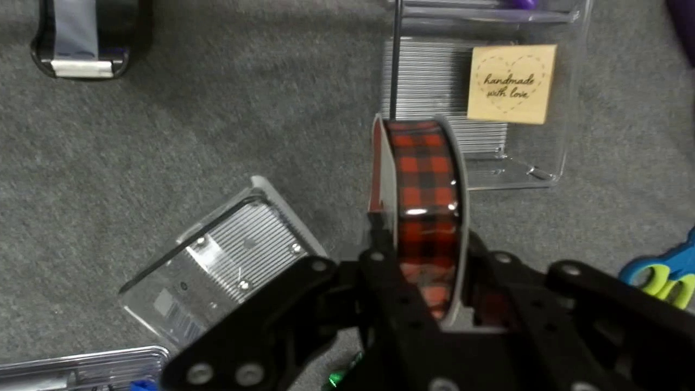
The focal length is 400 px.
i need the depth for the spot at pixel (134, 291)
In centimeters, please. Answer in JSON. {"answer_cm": 29.6}
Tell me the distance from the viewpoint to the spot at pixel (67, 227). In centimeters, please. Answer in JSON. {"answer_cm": 27.5}
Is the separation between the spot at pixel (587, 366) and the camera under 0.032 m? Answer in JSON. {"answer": false}
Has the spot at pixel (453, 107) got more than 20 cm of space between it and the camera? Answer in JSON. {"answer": true}
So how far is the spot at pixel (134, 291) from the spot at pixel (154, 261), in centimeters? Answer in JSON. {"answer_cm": 2.8}
